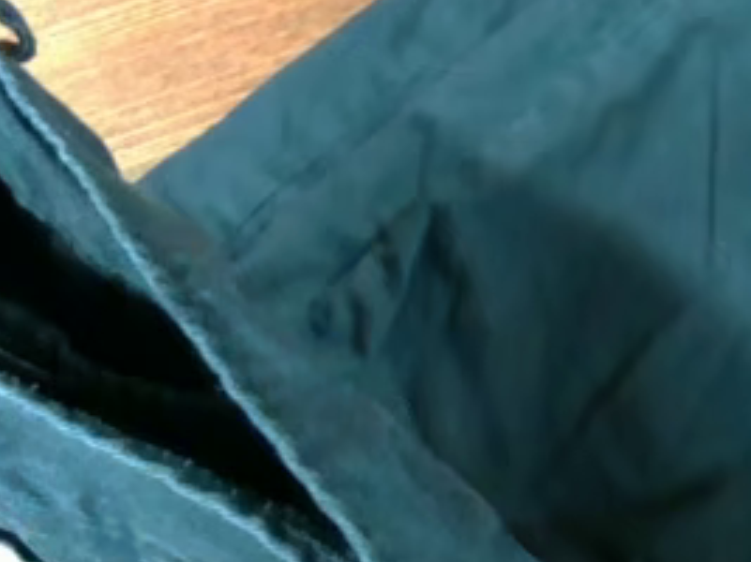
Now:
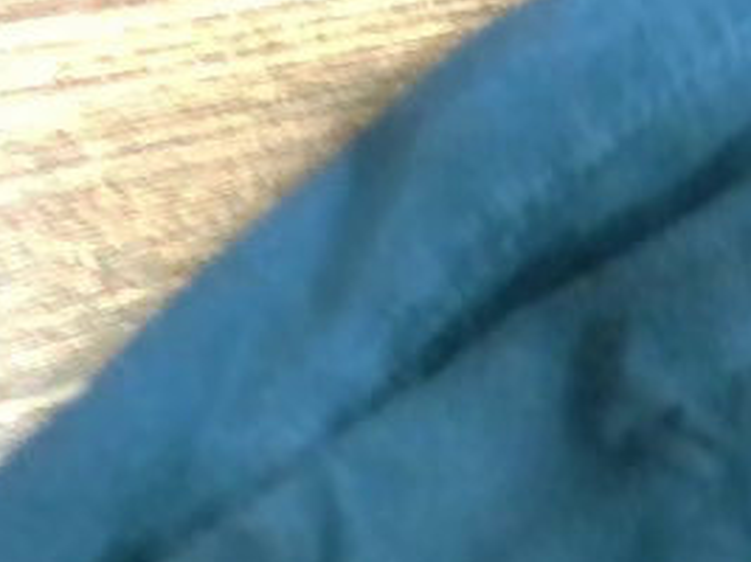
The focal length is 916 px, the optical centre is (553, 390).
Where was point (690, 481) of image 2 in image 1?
[724, 44]
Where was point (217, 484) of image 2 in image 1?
[545, 41]
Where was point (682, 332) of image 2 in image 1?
out of view
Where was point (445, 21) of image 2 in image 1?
out of view
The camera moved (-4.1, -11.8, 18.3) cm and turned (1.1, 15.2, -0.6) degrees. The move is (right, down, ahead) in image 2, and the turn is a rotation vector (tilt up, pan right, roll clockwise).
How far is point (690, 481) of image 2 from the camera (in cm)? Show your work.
Match in image 1: (724, 44)
Lens distortion: small
Corrected for the turn = (724, 44) rotated by (-1.1, -15.2, 0.6) degrees = (482, 69)
Disparity in y = 69 - 481 = -412 px
Pixels from centre = 69 - 390 = -321 px
Depth = (focal length * move down - pixels from centre * move ahead) / disparity = (916 * (-11.8) - (-321) * 18.3) / (-412) = (-10808.8 - (-5874.3)) / (-412) = -4934.5 / (-412) = 12.0 cm
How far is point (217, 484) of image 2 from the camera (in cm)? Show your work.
Match in image 1: (545, 41)
Lens distortion: small
Corrected for the turn = (545, 41) rotated by (-1.1, -15.2, 0.6) degrees = (300, 47)
Disparity in y = 47 - 484 = -437 px
Pixels from centre = 47 - 390 = -343 px
Depth = (focal length * move down - pixels from centre * move ahead) / disparity = (916 * (-11.8) - (-343) * 18.3) / (-437) = (-10808.8 - (-6276.9)) / (-437) = -4531.9 / (-437) = 10.4 cm
